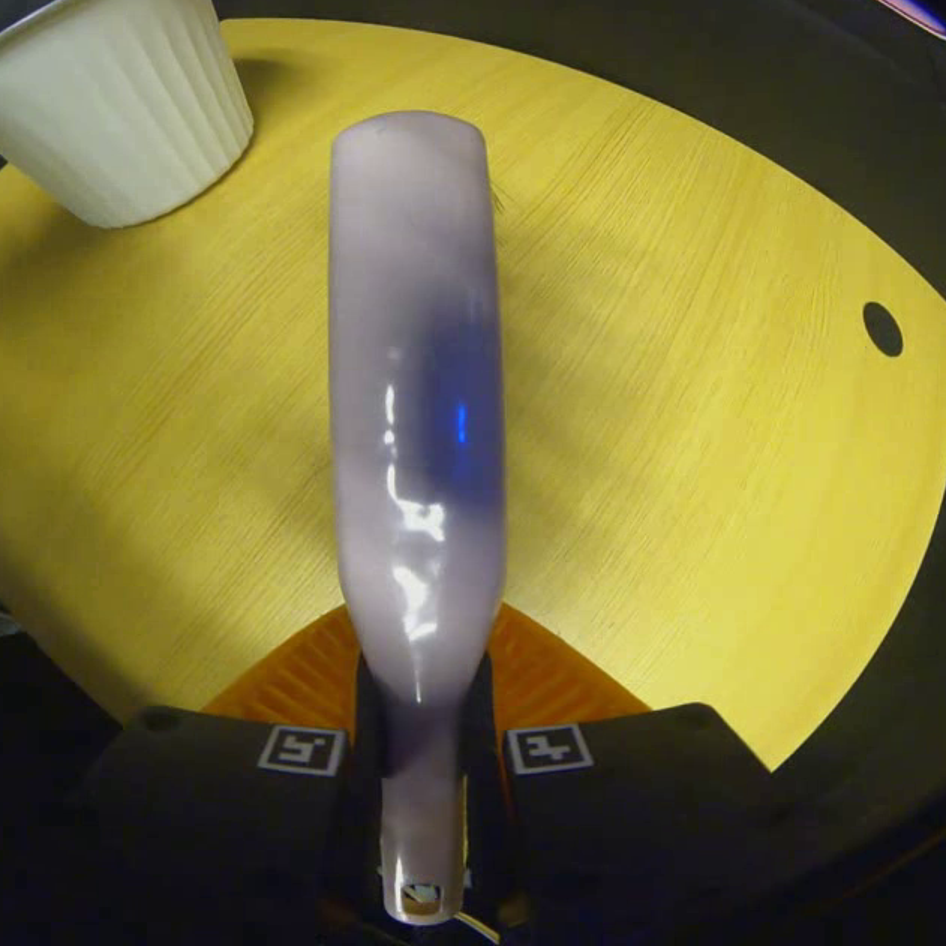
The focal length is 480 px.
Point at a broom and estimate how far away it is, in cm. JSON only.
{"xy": [414, 392], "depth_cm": 9.4}
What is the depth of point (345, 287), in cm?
9.9
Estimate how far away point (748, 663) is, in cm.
18.8
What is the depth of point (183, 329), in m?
0.253
